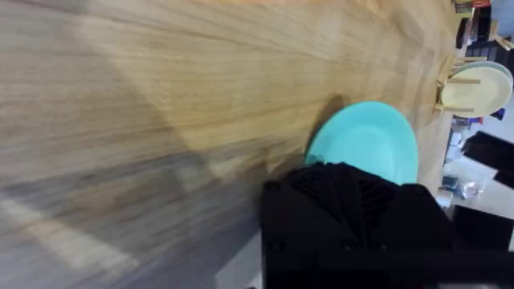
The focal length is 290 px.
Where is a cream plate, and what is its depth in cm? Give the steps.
Location: (474, 87)
Edge pixels: (476, 67), (476, 116)
Span in pixels = 116 - 67 = 49 px
Real span ~ 10.7 cm
Distance = focal length * real span / span in pixels = 290 * 10.7 / 49 = 63.3 cm
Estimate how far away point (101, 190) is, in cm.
9.4
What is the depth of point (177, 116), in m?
0.111
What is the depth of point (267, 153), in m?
0.163
